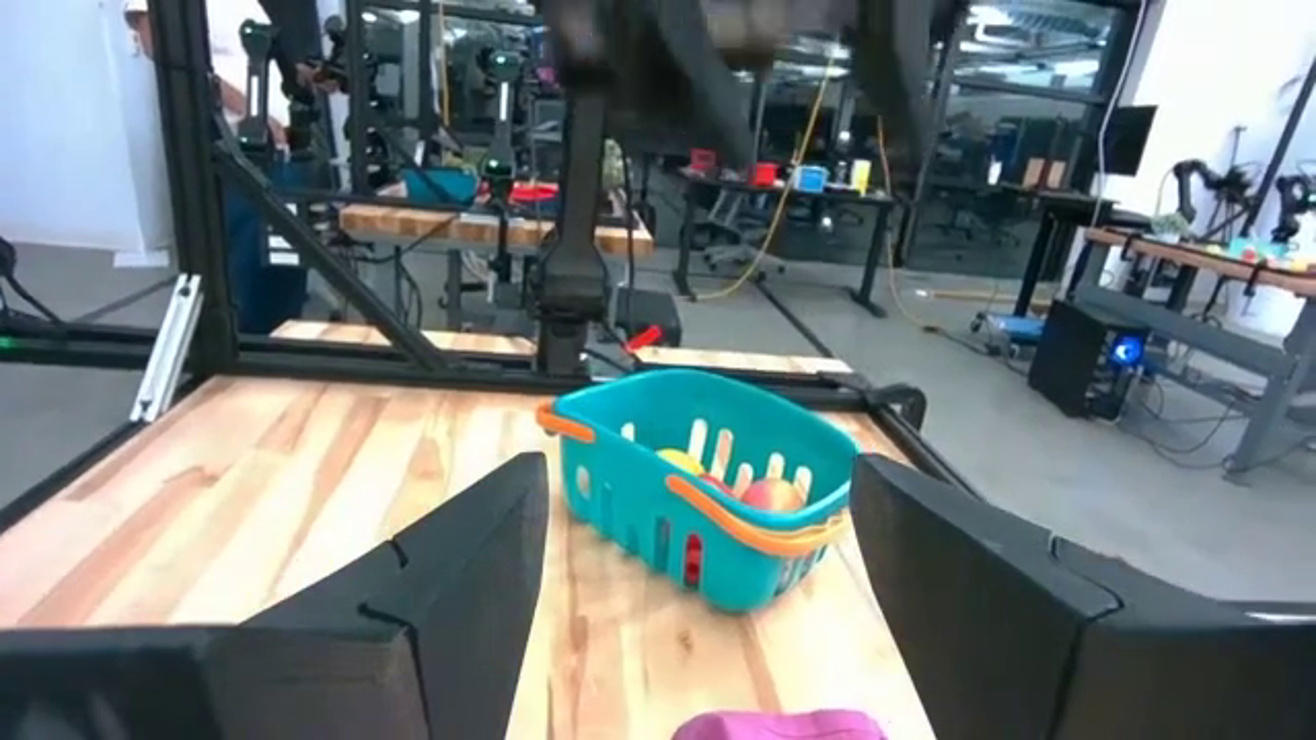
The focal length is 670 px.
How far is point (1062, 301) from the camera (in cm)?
346.9
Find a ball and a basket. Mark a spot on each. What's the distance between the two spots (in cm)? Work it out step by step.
Ball: pixel (774, 494), depth ≈ 51.2 cm
Basket: pixel (737, 551), depth ≈ 42.0 cm
Gap across the image ≈ 4.3 cm
Depth gap = 51.2 - 42.0 = 9.2 cm
Straight-line distance = √(gap across the image² + depth gap²) = √(4.3² + 9.2²) = 10.2 cm
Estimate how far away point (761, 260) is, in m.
5.156
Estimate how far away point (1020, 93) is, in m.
4.675
